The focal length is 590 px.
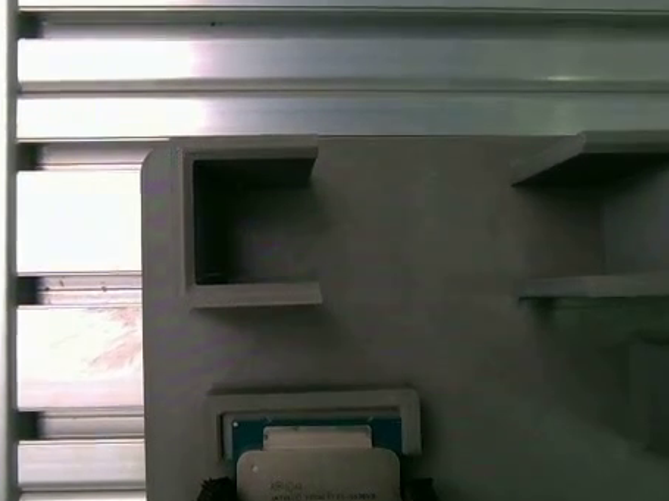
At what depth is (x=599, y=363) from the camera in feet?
0.576

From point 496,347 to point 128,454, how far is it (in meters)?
0.111

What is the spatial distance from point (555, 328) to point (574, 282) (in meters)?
0.036

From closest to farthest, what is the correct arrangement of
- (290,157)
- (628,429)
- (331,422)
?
(290,157) → (331,422) → (628,429)

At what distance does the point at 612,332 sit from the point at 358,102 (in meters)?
0.101

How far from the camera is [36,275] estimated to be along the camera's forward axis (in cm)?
16.4

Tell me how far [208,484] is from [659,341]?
13.5cm

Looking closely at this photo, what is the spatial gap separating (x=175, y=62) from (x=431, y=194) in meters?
0.086

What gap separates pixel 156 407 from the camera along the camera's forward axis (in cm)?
15.9

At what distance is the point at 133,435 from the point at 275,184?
0.084 meters

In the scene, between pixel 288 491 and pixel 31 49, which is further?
pixel 31 49

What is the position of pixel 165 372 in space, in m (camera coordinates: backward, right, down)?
(-0.160, -0.048, 0.035)

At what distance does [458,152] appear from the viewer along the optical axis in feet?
0.575

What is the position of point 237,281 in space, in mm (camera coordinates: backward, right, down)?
(-165, -28, 9)

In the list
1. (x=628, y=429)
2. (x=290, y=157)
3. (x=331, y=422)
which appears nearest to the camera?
(x=290, y=157)

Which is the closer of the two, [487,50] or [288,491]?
[288,491]

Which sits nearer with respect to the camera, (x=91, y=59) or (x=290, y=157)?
(x=290, y=157)

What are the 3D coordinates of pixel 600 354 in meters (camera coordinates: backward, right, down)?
(-0.176, 0.077, 0.031)

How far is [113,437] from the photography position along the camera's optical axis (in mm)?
164

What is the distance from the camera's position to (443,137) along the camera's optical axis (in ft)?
0.578

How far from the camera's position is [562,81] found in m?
0.188

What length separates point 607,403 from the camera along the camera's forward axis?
175 mm

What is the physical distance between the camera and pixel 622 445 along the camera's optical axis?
0.175m
